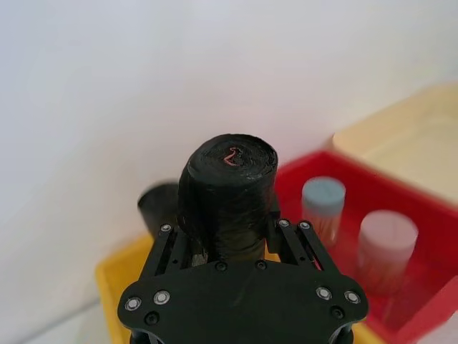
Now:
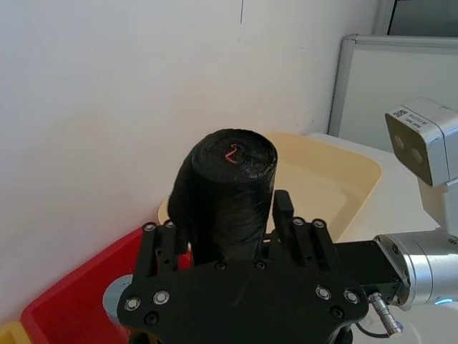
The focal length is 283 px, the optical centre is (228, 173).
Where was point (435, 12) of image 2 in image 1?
out of view
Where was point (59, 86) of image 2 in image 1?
out of view
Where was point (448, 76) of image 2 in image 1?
out of view
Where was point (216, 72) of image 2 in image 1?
out of view
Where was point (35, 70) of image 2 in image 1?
out of view
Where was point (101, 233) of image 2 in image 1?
[293, 123]
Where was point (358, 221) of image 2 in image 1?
out of view
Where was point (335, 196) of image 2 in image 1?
out of view
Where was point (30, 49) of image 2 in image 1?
out of view
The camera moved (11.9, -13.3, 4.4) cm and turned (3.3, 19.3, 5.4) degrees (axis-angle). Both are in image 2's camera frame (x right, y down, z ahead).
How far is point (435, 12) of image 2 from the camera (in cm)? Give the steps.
In image 1: out of view, so can't triangulate
Depth by eye ≈ 95.4 cm
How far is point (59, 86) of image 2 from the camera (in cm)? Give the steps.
In image 1: out of view, so can't triangulate
Depth by eye ≈ 28.1 cm
